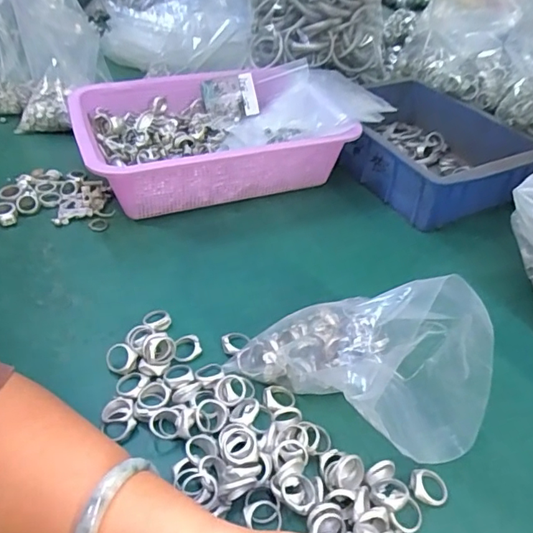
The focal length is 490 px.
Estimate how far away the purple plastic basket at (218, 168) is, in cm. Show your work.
Opposite edges: (92, 173), (359, 123)
Actual size ≈ 33.0 cm
Size in pixels = √((359 − 92)² + (173 − 123)²) = 272 px
Depth = focal length × actual size / size in pixels = 490 × 33.0 / 272 = 59.4 cm
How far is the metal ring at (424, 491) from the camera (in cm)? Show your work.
Opposite edges: (409, 487), (446, 487)
Actual size ≈ 2.4 cm
Size in pixels = 446 − 409 = 37 px
Depth = focal length × actual size / size in pixels = 490 × 2.4 / 37 = 31.8 cm
